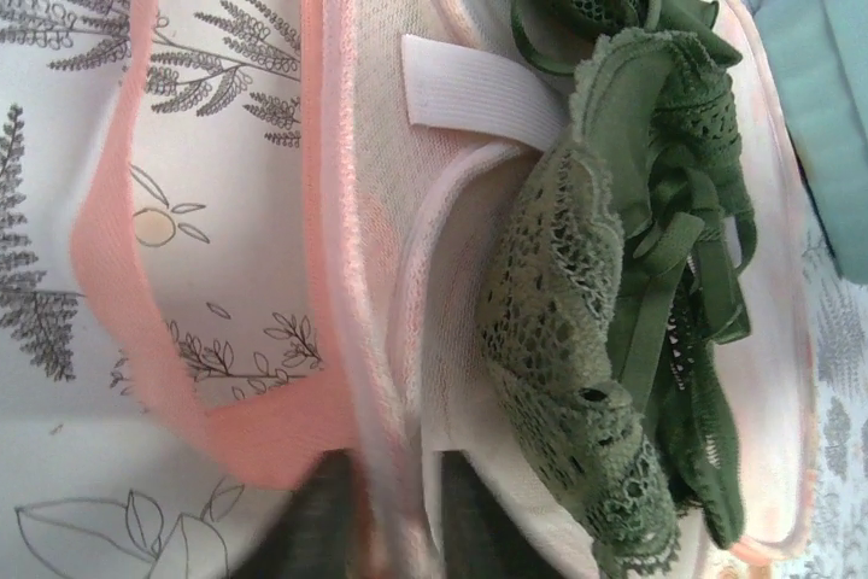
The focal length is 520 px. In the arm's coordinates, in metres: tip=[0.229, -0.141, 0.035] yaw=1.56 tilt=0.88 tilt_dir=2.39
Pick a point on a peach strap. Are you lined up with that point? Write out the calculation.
Peach strap: at (267, 434)
Spot straight below the gripper: (393, 476)
Gap right in the image: about -0.012 m
Gap up in the image: about 0.006 m
Image right, in the arm's axes = (cos(yaw), sin(yaw)) = (cos(1.56), sin(1.56)) = (0.011, 1.000)
Image up, in the arm's axes = (-sin(yaw), cos(yaw)) = (-1.000, 0.011)
Move = gap right * image right + gap up * image up = -0.012 * (0.011, 1.000) + 0.006 * (-1.000, 0.011) = (-0.006, -0.012) m
New position = tip + move = (0.229, -0.141) + (-0.006, -0.012) = (0.223, -0.153) m
Length of the move = sqrt((-0.006)^2 + (-0.012)^2) = 0.013 m
Lined up (within 0.02 m)? 0.013 < 0.02, so yes
